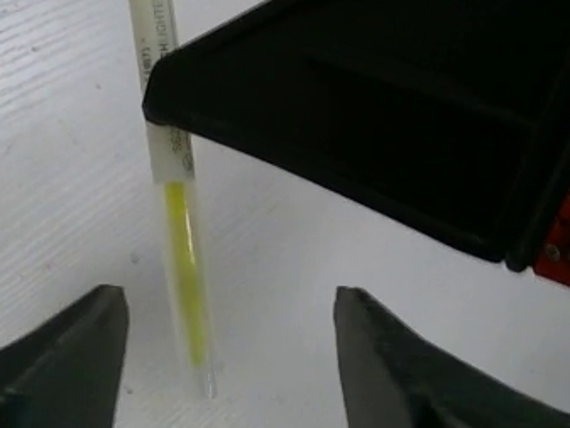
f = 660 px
The spot at pixel column 12, row 63 has a depth from the camera of 24.8 cm.
The distance from the camera to the spot at pixel column 65, row 220 is 24.8 cm.
Of the two, the spot at pixel column 100, row 247 and the spot at pixel column 327, row 12, the one nearest the camera is the spot at pixel column 327, row 12.
The spot at pixel column 263, row 305 sits 29.2 cm from the camera.
The spot at pixel column 454, row 345 has a depth from the camera of 35.7 cm.
